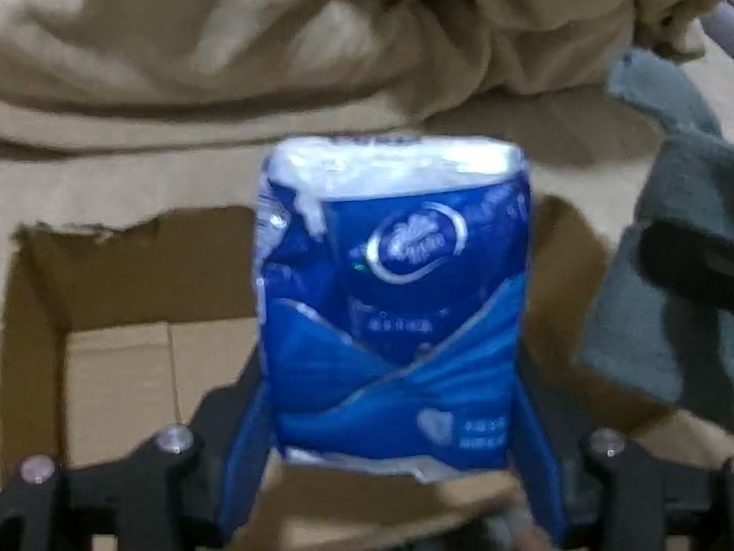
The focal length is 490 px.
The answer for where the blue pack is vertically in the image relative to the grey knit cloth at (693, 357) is up.
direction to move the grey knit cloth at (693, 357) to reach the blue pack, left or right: left
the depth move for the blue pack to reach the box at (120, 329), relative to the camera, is farther
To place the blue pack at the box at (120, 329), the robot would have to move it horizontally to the left in the image.
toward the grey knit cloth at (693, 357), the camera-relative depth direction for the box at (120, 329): closer
